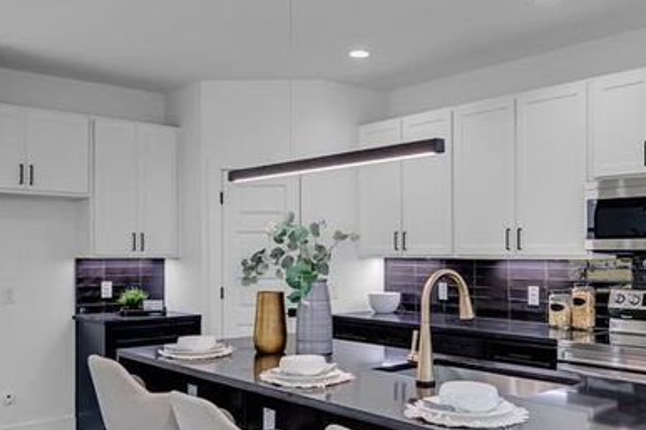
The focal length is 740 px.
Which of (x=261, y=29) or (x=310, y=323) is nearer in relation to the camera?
(x=310, y=323)

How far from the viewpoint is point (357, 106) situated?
233 inches

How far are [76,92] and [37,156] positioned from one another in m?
0.69

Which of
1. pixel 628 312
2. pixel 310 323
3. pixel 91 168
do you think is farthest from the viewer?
pixel 91 168

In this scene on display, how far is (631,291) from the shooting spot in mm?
4148

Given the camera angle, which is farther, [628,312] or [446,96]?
[446,96]

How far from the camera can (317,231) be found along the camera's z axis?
2.97 metres

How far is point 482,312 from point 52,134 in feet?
10.9

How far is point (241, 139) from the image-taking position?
18.7 ft

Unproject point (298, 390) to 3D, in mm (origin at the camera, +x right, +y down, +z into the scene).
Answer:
(-77, 593, 2490)

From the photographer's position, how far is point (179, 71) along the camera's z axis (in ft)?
18.0

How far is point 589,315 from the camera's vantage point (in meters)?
4.36

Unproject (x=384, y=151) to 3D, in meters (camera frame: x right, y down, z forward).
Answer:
(0.25, -0.25, 2.97)

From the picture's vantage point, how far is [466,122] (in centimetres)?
500

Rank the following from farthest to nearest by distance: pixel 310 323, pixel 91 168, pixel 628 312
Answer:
pixel 91 168 → pixel 628 312 → pixel 310 323

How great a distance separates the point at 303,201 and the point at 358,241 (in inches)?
20.9

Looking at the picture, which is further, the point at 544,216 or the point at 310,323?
the point at 544,216

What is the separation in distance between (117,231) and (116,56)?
4.32 ft

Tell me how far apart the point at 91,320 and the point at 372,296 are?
2.05 metres

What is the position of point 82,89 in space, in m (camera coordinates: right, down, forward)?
(-1.81, -0.95, 5.83)

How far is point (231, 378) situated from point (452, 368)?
85 cm

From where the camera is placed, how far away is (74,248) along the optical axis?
19.1ft

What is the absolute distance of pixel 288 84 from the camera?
18.7ft
